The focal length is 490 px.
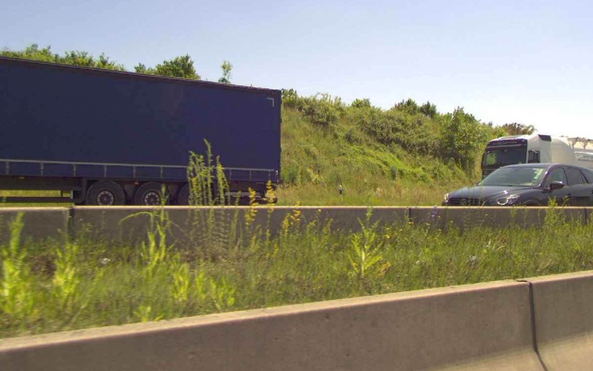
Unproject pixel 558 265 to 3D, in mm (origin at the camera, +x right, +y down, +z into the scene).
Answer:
(2275, 669, 4327)

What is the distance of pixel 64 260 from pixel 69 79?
35.9 ft

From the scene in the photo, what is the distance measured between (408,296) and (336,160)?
1230 inches

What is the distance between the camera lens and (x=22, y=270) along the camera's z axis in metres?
2.86

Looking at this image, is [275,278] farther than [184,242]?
No

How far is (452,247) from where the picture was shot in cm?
447

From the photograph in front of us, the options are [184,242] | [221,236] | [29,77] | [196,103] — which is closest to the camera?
[221,236]

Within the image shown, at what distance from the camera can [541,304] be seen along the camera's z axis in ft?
12.3

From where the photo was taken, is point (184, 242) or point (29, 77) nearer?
point (184, 242)

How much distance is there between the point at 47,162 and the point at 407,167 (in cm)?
2869

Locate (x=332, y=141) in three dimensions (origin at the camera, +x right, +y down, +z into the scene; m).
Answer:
(2.68, -3.17, 36.85)

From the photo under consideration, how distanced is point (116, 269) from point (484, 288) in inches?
99.0

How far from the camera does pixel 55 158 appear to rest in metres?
12.5

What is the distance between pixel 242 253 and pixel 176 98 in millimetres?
11291

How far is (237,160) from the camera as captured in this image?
50.4 ft

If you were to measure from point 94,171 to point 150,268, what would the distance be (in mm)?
10881

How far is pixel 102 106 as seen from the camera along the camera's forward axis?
13.1 metres

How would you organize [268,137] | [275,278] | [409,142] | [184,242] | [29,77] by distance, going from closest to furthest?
[275,278], [184,242], [29,77], [268,137], [409,142]

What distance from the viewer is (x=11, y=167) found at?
11955 millimetres

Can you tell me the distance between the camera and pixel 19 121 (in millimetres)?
12050

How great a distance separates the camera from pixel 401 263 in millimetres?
3945

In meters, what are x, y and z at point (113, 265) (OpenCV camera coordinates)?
(-1.26, 0.53, 3.28)

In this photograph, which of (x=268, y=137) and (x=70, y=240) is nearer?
(x=70, y=240)
